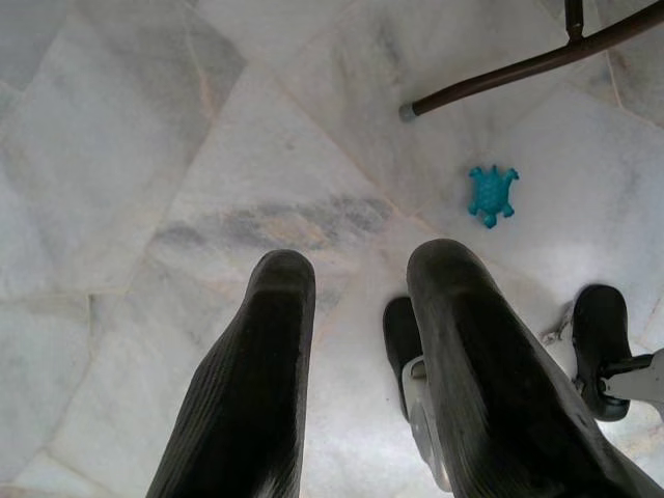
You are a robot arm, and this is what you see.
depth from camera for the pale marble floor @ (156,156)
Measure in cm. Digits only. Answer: 65.8
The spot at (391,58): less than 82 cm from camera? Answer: Yes
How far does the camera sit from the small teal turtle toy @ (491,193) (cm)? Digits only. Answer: 60.4
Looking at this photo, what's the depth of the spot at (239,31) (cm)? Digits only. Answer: 65.0
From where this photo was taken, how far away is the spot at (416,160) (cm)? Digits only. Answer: 62.2
